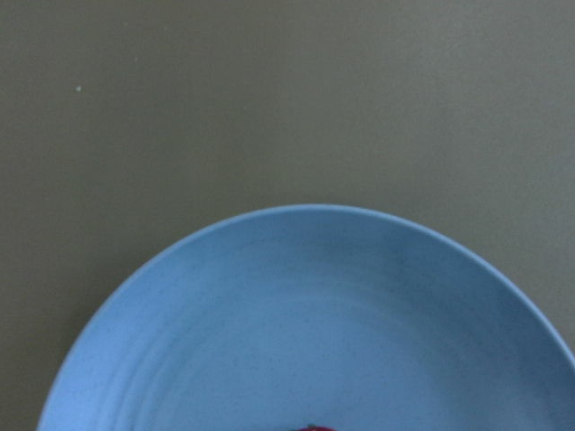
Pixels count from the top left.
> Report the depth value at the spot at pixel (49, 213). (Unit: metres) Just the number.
0.22
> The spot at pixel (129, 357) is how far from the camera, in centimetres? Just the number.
18
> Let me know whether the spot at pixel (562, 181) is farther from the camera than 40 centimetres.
no
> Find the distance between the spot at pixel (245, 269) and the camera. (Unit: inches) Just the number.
7
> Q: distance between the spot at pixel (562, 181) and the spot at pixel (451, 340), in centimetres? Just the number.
10
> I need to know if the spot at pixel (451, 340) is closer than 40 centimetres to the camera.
yes
